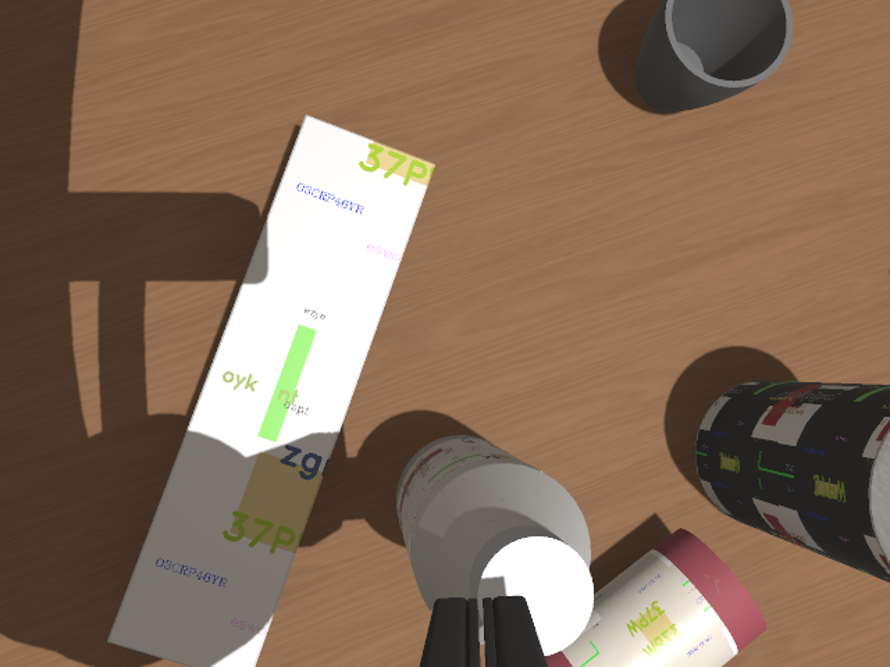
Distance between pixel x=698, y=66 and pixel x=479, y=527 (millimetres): 245 mm
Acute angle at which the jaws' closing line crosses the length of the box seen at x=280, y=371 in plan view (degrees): 68°
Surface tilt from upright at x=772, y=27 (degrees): 4°
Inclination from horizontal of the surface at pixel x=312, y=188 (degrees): 0°
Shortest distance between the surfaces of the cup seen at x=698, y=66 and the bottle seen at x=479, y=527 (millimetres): 161 mm
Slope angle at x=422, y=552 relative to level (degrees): 62°
